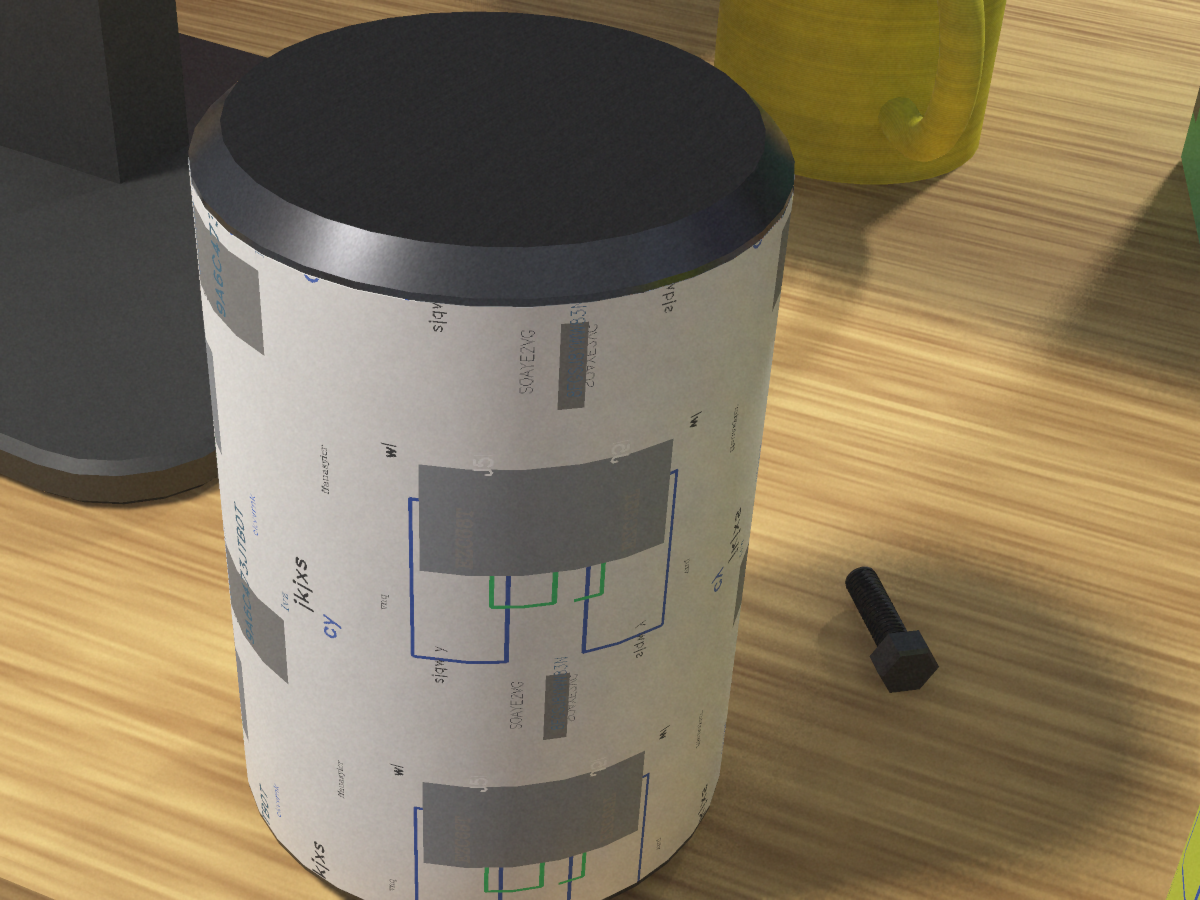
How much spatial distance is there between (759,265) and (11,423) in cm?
17.9

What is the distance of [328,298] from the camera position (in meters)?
0.19

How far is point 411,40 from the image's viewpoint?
0.23 meters

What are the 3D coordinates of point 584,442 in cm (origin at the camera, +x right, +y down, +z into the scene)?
(-0.2, -0.1, 19.9)

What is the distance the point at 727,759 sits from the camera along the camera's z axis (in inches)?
11.01

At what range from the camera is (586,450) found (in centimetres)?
20.0

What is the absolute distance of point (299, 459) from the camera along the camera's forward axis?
0.677ft

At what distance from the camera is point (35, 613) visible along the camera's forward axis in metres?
0.30

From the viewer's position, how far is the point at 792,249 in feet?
1.37

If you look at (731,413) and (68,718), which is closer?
(731,413)

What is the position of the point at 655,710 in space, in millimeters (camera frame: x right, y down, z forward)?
(7, 35, 233)

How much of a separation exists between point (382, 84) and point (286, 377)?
43 mm

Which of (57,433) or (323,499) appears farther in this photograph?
(57,433)

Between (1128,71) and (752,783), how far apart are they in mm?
319

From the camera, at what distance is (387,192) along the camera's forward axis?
7.71 inches

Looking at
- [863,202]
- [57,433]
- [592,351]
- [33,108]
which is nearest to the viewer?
[592,351]

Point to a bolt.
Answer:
(890, 635)

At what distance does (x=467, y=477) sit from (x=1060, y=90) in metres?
0.35
